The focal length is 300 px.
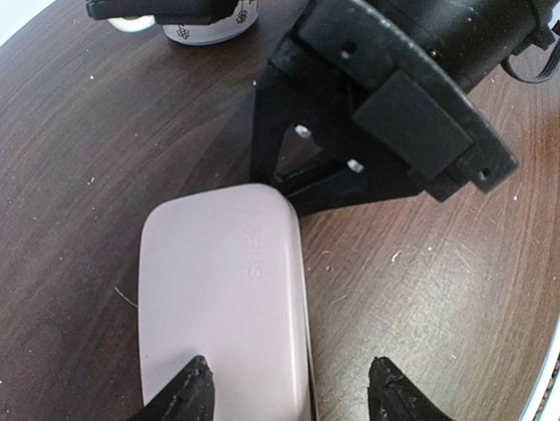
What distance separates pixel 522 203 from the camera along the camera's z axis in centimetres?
16.6

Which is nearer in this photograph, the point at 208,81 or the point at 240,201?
the point at 240,201

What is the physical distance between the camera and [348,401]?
0.410 ft

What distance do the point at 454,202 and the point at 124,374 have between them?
21.8cm

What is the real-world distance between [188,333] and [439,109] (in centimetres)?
10.5

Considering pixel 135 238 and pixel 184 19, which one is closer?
pixel 184 19

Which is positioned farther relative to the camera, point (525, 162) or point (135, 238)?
point (525, 162)

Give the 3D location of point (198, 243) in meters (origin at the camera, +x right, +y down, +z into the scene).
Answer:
(-0.031, 0.013, 0.111)

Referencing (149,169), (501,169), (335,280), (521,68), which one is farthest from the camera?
(521,68)

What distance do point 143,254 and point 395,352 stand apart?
0.428 feet

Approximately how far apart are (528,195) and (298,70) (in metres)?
0.205

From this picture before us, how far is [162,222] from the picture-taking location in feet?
0.390

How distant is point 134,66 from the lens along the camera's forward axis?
0.212 m

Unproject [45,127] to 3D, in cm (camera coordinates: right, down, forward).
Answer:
(-19.8, -7.1, 19.2)

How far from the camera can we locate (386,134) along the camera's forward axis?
0.205ft

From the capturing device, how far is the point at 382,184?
0.321ft

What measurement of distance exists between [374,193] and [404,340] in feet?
0.282

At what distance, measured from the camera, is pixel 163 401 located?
0.062m

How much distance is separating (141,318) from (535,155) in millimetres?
295

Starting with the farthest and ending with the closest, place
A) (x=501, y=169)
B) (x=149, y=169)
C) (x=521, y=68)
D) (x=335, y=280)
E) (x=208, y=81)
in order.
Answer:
1. (x=521, y=68)
2. (x=208, y=81)
3. (x=149, y=169)
4. (x=335, y=280)
5. (x=501, y=169)

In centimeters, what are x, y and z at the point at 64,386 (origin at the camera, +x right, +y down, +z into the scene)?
(-12.9, 10.2, 12.2)

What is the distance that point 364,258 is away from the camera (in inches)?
6.02

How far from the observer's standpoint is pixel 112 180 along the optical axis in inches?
6.74
